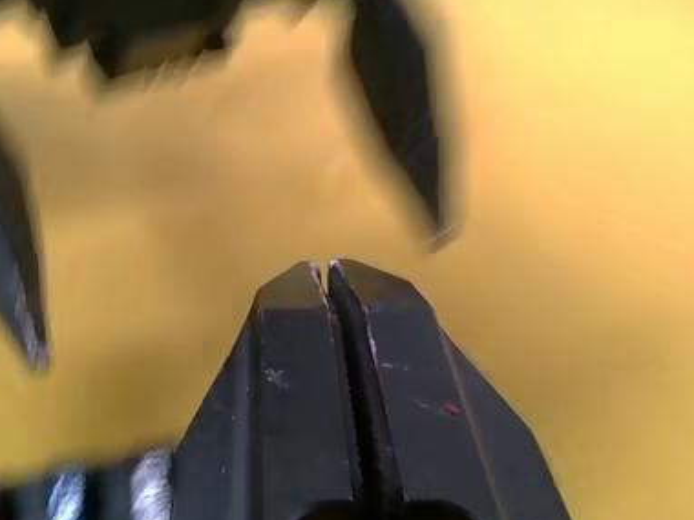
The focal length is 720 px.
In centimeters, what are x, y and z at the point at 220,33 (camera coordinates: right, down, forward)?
(-3.1, -5.5, 17.4)

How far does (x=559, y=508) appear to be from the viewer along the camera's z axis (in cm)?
6.5

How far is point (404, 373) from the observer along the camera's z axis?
0.07m

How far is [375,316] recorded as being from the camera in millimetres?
76

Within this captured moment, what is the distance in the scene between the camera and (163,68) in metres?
0.18

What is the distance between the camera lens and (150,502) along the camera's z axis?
5.18 inches

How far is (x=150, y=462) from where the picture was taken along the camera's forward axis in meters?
0.14

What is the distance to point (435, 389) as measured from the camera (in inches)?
2.73

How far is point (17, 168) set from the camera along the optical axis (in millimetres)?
136

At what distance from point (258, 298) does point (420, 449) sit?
0.087 feet

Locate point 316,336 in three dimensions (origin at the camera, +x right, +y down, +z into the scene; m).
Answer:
(-0.003, 0.008, 0.074)

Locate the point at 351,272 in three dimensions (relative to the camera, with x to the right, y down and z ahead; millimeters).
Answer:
(0, 2, 91)

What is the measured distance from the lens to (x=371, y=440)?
6.5 centimetres

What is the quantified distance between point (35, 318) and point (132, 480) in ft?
0.12
